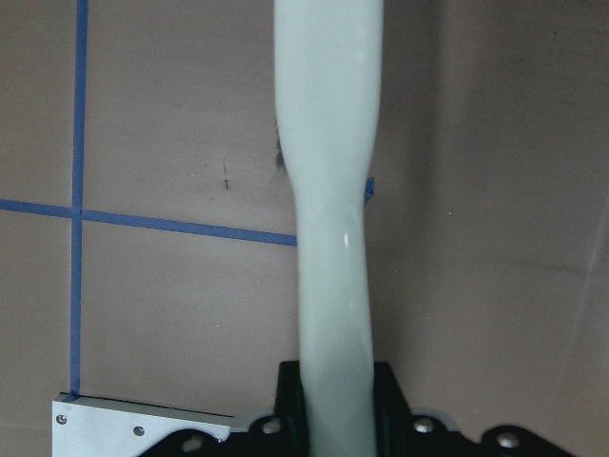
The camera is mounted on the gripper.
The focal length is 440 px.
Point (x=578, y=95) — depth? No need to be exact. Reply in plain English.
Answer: It's about 15 in away.
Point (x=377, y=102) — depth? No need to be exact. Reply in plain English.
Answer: It's about 6 in away.
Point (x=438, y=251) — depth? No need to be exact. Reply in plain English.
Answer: It's about 16 in away.
